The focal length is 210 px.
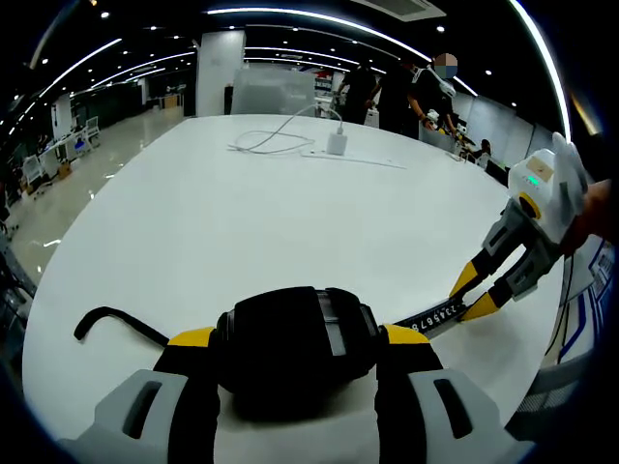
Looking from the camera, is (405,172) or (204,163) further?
(405,172)

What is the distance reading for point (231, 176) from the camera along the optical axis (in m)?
0.325

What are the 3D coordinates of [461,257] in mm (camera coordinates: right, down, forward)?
(243, 32, 247)

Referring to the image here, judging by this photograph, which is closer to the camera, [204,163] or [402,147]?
[204,163]

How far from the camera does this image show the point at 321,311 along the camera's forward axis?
75 millimetres

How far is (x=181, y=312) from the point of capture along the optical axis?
14.2 centimetres

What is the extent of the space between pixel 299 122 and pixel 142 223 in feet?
2.453

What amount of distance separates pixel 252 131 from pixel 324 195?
418mm

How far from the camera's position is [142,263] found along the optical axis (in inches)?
6.58

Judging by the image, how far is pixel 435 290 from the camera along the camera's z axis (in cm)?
19.6

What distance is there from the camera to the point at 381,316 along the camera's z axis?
0.168 m

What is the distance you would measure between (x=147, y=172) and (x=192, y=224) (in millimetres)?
243

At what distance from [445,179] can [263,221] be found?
0.616m

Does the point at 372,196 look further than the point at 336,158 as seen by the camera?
No

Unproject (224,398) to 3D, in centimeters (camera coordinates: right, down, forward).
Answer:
(-5.4, 10.9, 9.8)

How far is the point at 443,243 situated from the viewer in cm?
26.7

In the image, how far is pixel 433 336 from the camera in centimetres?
15.1

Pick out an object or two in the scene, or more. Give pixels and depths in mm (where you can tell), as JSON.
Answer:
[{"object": "black strap", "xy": [102, 312]}, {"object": "black tape measure case", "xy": [295, 342], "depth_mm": 68}, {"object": "blade", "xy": [434, 315], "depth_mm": 153}]
